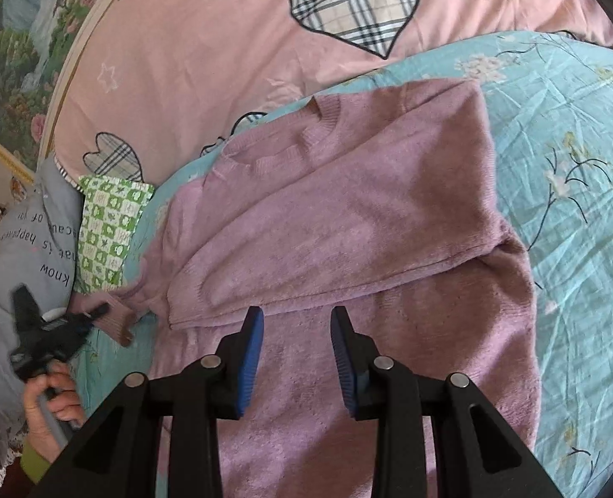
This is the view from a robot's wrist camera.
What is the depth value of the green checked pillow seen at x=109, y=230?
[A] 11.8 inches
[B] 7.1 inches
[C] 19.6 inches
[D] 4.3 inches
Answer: [C] 19.6 inches
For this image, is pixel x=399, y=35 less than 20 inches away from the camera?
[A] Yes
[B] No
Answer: [A] Yes
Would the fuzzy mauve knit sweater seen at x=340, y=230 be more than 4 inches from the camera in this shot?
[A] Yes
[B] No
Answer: [A] Yes
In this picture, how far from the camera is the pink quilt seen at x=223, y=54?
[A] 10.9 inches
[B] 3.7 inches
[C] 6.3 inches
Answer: [A] 10.9 inches
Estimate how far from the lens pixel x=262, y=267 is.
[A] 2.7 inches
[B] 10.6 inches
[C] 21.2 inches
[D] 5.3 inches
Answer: [B] 10.6 inches
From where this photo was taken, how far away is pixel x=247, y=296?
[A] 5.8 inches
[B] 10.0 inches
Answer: [B] 10.0 inches
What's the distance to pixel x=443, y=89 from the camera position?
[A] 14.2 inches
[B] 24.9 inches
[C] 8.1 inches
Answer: [C] 8.1 inches
